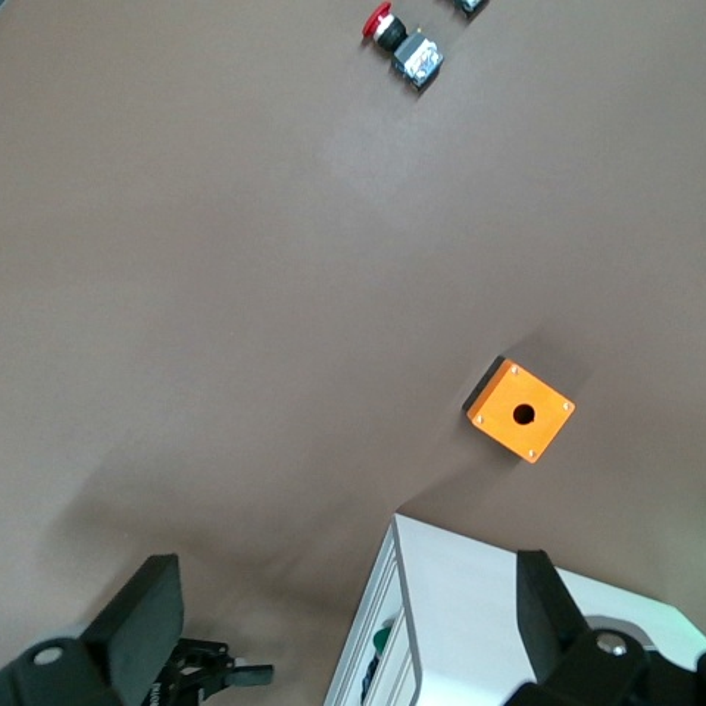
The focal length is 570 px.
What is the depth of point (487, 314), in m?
0.603
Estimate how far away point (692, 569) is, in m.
0.657
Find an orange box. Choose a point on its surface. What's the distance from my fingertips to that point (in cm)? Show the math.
Where the fingertips would meet: at (348, 562), depth ≈ 16.4 cm
Orange box: at (511, 405), depth ≈ 55.4 cm
Ahead = object depth - fingertip depth = 55.4 - 16.4 = 39.0 cm
Right of the fingertips ≈ 13.3 cm
Down from the fingertips ≈ -1.1 cm
Straight-line distance = √(ahead² + right² + down²) = √(39.0² + 13.3² + (-1.1)²) = 41.2 cm
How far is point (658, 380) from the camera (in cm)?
62.0
